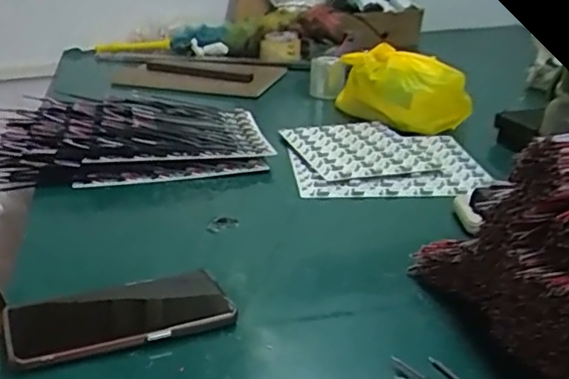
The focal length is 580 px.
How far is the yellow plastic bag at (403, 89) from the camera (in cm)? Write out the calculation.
Opposite edges: (340, 60), (471, 98)
Physical size ≈ 20.8 cm
Size in the image = sqrt((471 - 340)^2 + (98 - 60)^2) = 136 px
Depth = focal length * physical size / size in the image = 580 * 20.8 / 136 = 88.7 cm
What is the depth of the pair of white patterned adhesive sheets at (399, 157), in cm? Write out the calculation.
Opposite edges: (292, 171), (483, 168)
Physical size ≈ 24.9 cm
Size in the image = sqrt((483 - 292)^2 + (171 - 168)^2) = 191 px
Depth = focal length * physical size / size in the image = 580 * 24.9 / 191 = 75.6 cm
